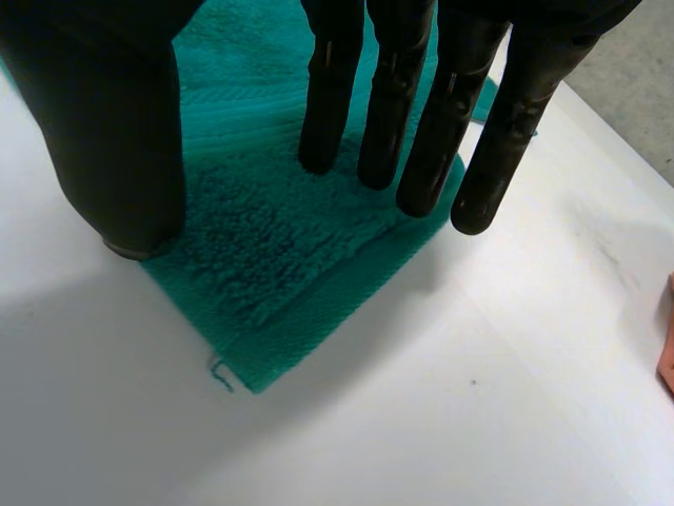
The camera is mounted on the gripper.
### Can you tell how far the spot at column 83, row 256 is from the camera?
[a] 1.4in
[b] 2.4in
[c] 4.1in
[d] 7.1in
[c]

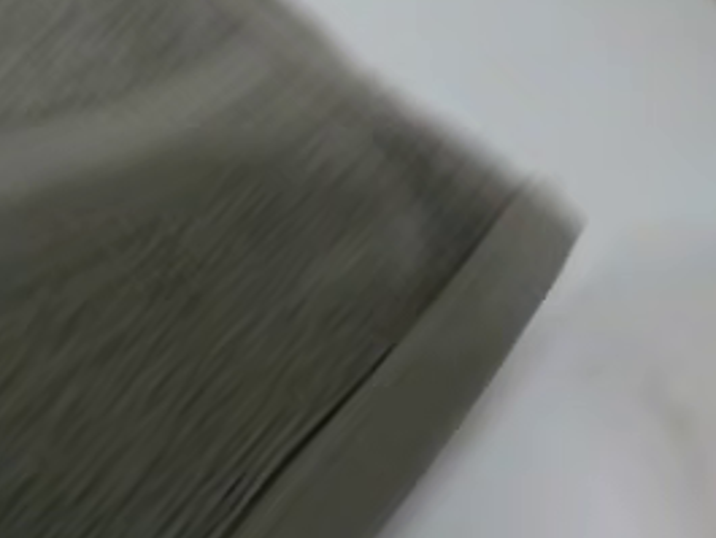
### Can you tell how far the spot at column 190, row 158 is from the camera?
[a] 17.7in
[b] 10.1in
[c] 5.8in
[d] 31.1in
[b]

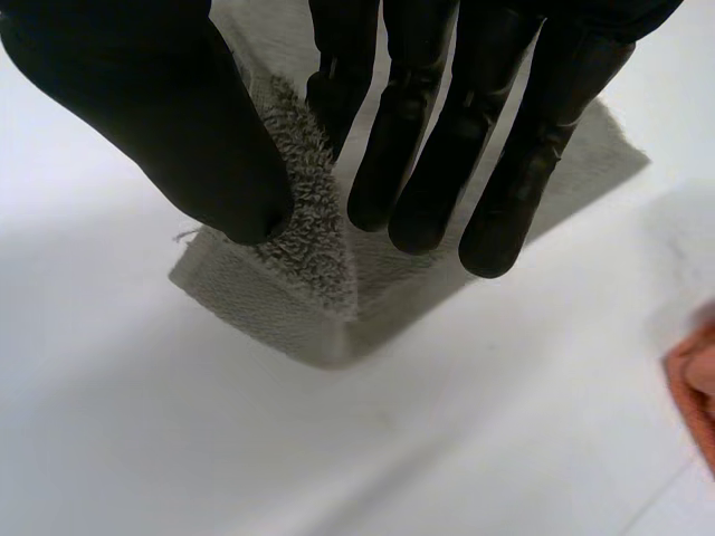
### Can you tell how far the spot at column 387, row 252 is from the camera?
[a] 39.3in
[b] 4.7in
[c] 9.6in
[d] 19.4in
[c]

